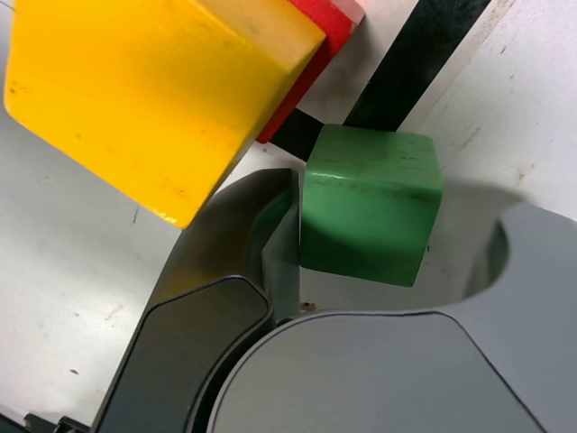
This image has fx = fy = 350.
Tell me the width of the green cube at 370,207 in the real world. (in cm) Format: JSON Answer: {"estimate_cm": 3.6}
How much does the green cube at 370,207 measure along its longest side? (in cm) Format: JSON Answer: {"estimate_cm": 5.1}
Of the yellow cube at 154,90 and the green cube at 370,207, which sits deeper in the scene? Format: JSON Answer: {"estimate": "green cube"}
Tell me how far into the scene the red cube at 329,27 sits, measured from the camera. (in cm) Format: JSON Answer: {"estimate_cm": 7.9}
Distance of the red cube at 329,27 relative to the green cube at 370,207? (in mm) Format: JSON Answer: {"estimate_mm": 46}
